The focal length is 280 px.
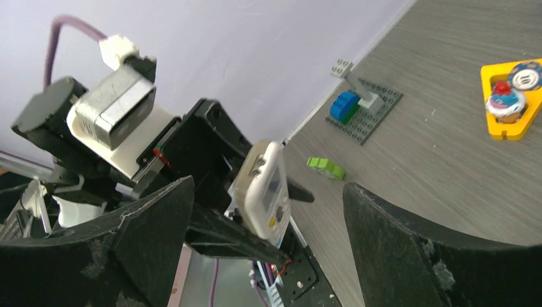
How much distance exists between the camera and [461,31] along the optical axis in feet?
1.680

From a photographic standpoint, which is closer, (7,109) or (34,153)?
(7,109)

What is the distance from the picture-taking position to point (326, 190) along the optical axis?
564 millimetres

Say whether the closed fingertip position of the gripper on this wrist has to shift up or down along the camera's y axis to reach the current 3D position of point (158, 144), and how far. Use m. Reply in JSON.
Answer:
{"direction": "up", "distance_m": 0.024}

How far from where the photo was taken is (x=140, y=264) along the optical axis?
0.297 ft

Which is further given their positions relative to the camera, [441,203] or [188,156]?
[441,203]

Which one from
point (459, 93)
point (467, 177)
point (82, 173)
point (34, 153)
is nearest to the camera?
point (82, 173)

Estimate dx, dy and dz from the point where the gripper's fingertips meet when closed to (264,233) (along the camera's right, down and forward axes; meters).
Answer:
(-0.003, 0.039, 0.047)

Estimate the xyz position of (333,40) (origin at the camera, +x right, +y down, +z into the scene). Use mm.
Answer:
(150, -282, 682)

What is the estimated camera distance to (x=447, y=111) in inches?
18.24

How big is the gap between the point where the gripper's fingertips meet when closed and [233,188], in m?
0.026

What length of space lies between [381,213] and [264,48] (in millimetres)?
606

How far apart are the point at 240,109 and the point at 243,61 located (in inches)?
4.81

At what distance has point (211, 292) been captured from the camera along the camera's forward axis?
2.121ft

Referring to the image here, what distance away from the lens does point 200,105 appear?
218 mm

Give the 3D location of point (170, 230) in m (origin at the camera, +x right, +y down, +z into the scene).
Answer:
(-0.043, 0.032, 0.117)

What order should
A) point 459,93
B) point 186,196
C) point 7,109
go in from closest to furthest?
point 186,196, point 459,93, point 7,109

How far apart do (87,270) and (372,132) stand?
54.6cm

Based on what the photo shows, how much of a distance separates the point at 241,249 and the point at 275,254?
2.6 cm

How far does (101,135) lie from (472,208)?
0.444 m

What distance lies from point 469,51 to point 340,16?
291 mm

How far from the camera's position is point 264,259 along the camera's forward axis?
0.705 feet

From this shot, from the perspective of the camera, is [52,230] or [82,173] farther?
[52,230]

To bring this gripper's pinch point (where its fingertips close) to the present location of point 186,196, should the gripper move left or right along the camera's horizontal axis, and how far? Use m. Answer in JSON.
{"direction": "left", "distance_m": 0.040}

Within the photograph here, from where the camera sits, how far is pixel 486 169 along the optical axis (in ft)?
1.270

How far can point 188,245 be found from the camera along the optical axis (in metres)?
0.229

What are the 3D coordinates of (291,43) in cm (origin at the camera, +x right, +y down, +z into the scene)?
(4.5, -26.2, 65.2)
